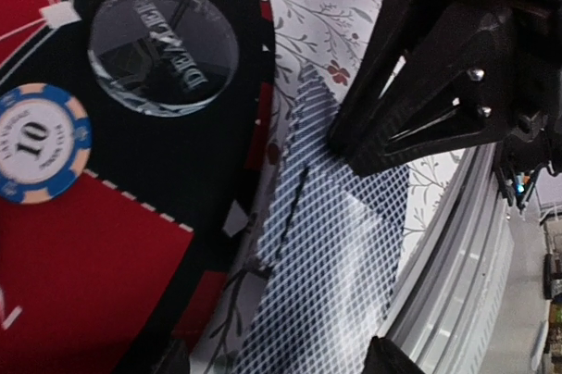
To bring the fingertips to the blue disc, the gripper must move 7.6 centimetres to the left, 7.2 centimetres up and 1.7 centimetres forward.
